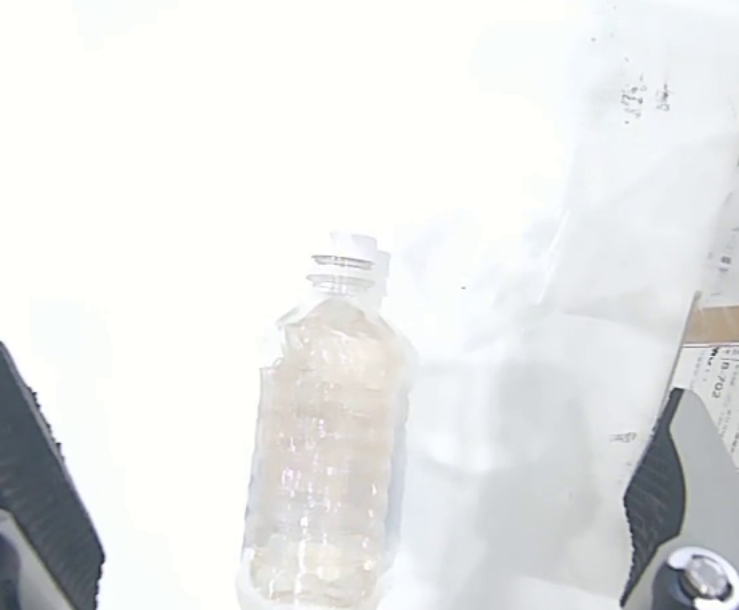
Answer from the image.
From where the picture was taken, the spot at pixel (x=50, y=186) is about 33 centimeters away.
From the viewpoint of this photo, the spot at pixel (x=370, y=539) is 25 centimeters away.
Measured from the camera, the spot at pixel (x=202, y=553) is 33 centimeters away.
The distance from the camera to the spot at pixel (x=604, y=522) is 32 centimeters.
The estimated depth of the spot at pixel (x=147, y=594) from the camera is 33 centimeters.
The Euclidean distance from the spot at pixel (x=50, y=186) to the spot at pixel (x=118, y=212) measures 4 centimeters.
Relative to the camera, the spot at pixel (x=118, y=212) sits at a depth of 33 centimeters.
